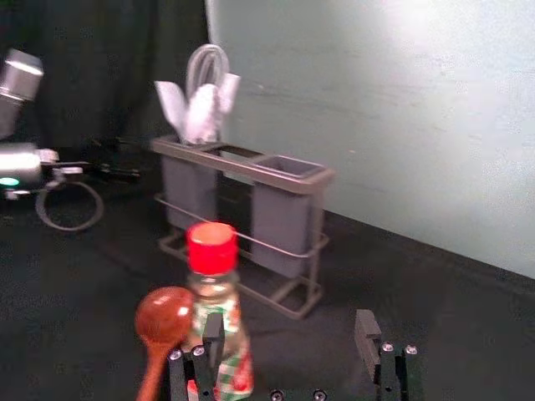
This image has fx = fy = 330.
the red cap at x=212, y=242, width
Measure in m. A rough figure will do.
0.03 metres

